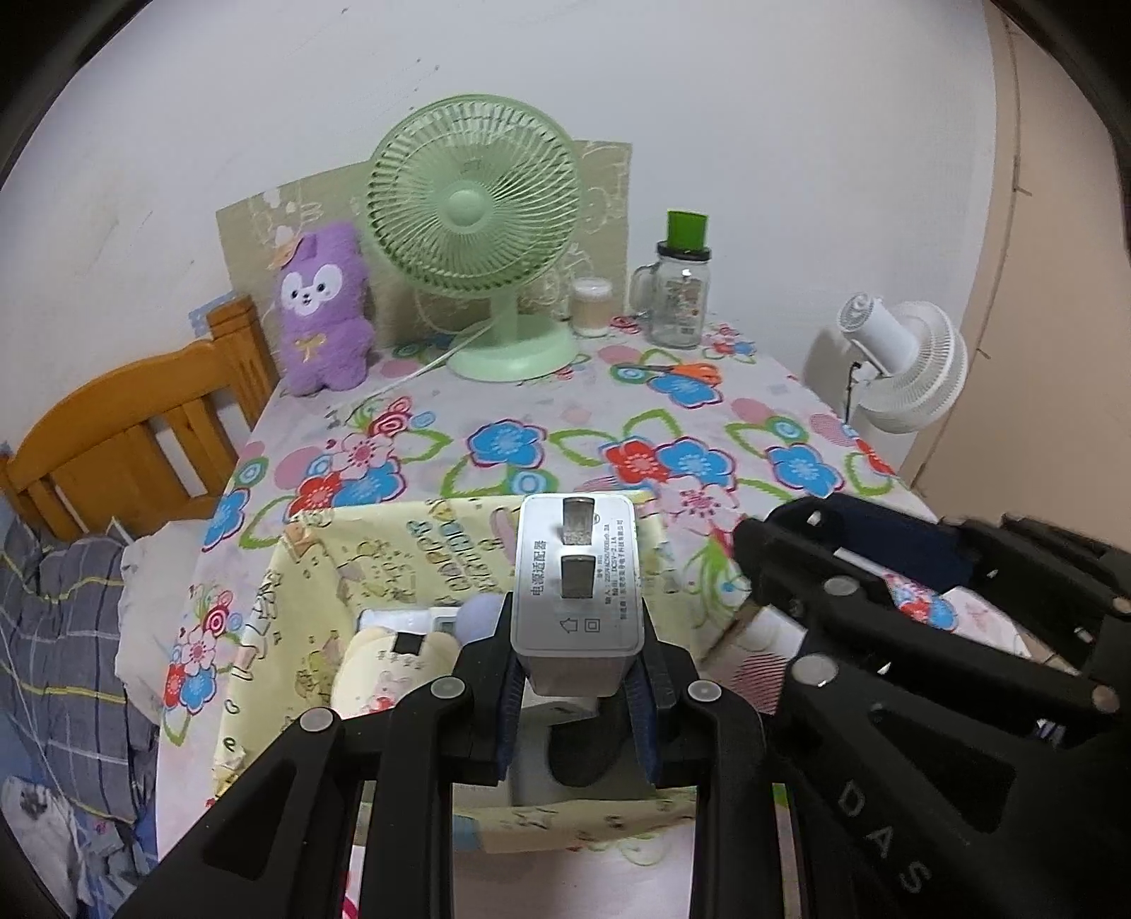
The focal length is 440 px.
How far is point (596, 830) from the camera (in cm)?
10.6
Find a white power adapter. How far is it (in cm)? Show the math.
Location: (575, 607)
Edges: (513, 594), (640, 594)
Apparent span = 640 - 513 = 127 px
Real span ≈ 2.6 cm
Distance from the camera = focal length × real span / apparent span = 440 × 2.6 / 127 = 9.0 cm
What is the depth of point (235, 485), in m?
0.371
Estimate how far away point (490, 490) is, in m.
0.358
